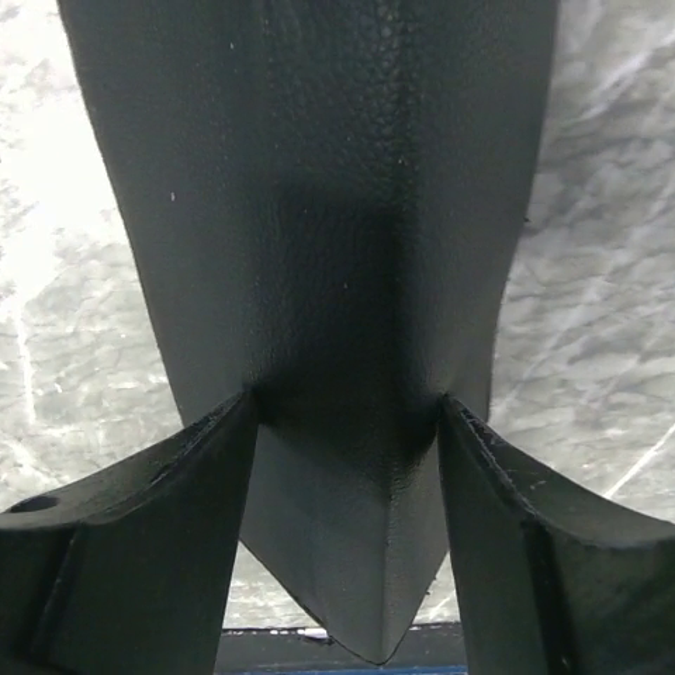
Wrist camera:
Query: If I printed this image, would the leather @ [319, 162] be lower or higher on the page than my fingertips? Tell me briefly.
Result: In the image, the leather @ [319, 162] appears higher than the fingertips.
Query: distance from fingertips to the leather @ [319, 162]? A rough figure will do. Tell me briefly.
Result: About 7 cm.
